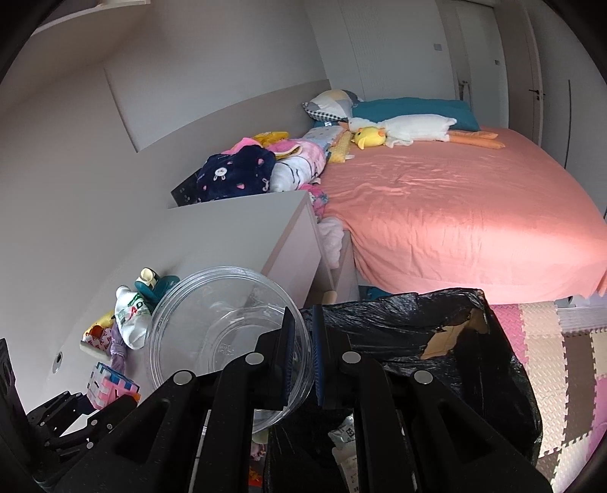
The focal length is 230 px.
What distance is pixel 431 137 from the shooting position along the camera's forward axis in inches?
47.40

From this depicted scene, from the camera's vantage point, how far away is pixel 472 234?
0.67 meters

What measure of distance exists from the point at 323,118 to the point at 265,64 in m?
0.70

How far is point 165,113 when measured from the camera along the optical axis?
57.7 cm

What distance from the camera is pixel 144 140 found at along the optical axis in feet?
1.73

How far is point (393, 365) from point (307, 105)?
6.030 feet

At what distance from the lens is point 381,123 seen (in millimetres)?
1333

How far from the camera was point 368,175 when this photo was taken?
3.427 feet

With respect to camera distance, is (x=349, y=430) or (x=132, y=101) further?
(x=132, y=101)

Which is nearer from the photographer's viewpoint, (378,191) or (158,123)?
(158,123)

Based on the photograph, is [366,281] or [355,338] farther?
[366,281]

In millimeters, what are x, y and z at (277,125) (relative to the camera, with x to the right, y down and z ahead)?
(-166, -795, 1262)

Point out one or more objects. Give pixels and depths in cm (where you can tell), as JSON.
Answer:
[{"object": "pink bed", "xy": [455, 212], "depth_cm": 71.6}, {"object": "clear plastic jar", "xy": [228, 326]}]

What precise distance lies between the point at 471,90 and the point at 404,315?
4.32 metres

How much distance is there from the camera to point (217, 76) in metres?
0.76

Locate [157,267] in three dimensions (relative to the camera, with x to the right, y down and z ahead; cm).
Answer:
(-29.9, 2.6, 40.6)

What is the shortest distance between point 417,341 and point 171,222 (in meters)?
0.65

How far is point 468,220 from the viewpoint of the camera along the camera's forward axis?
68.0 cm
